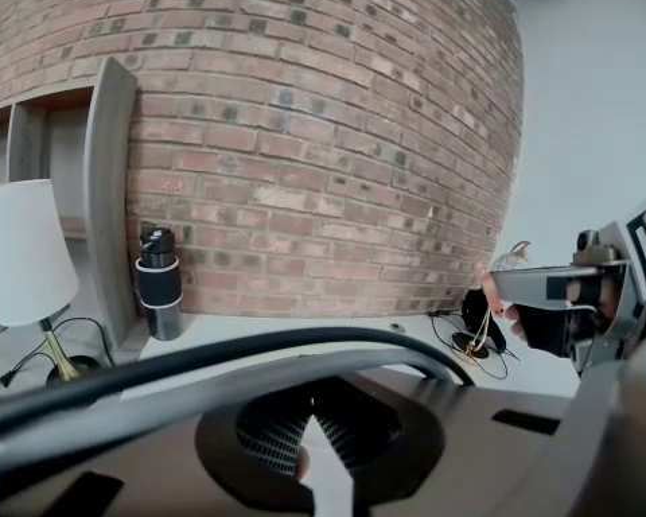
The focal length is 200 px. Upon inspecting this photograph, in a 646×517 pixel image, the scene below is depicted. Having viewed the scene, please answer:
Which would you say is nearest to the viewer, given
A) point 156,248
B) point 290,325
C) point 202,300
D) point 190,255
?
point 156,248

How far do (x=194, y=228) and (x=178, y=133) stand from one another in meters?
0.22

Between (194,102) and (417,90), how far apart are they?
58.7cm

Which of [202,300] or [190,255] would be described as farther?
[202,300]

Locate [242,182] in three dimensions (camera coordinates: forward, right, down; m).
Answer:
(0.427, -0.181, -0.174)

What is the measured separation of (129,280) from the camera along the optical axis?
391mm

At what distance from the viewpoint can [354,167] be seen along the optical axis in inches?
19.51

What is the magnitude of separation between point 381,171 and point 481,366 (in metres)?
0.72

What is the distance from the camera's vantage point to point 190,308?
1.610ft

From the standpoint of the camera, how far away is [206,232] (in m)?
0.44

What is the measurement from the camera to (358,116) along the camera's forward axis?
0.45 meters

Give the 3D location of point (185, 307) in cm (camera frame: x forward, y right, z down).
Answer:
(48.4, -37.9, 13.6)

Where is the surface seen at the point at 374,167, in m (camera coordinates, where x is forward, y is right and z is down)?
(0.511, 0.140, -0.242)

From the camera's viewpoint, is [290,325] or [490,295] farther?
[290,325]

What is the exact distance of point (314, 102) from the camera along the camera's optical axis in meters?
0.41

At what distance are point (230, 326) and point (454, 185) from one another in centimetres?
83.2

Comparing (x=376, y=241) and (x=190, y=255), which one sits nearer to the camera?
(x=190, y=255)

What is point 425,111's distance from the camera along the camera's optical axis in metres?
0.49

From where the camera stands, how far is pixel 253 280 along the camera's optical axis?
52.0 centimetres

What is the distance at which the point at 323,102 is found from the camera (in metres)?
0.41

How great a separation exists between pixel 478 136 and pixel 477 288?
0.70 m

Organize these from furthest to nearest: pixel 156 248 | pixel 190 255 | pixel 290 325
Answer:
pixel 290 325 → pixel 190 255 → pixel 156 248

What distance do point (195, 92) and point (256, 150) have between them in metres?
0.19
